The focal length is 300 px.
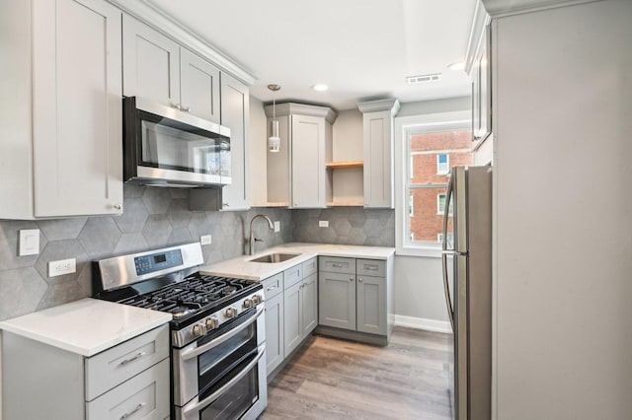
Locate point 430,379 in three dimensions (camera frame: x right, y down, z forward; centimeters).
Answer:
(96, 142, 255)

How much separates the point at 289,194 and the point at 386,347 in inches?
75.3

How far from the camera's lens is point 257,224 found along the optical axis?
3324mm

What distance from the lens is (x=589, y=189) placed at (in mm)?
1497

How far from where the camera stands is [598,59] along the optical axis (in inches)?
58.0

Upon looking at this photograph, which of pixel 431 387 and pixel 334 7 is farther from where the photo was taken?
pixel 431 387

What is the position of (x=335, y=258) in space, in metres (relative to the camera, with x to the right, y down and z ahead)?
(0.20, 0.52, 3.23)

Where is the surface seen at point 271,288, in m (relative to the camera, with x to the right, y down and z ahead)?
(-0.35, 0.62, 2.40)

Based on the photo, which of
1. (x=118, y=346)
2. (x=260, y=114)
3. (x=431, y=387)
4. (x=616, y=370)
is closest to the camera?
(x=118, y=346)

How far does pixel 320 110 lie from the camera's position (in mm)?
3510

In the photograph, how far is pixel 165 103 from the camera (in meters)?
1.85

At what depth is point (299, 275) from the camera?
2895mm

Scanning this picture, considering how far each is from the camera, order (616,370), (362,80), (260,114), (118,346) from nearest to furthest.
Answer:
(118,346) < (616,370) < (362,80) < (260,114)

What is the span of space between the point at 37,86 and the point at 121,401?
136 cm

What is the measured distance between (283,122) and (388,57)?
4.75ft

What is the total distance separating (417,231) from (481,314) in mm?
1993

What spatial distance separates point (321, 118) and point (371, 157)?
29.3 inches

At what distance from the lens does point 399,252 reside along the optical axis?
361 cm

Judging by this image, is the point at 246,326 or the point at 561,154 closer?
the point at 561,154

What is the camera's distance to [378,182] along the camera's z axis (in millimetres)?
3463

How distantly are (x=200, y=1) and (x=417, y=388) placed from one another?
306 cm

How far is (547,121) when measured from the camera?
5.08 ft

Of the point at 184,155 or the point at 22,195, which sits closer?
the point at 22,195
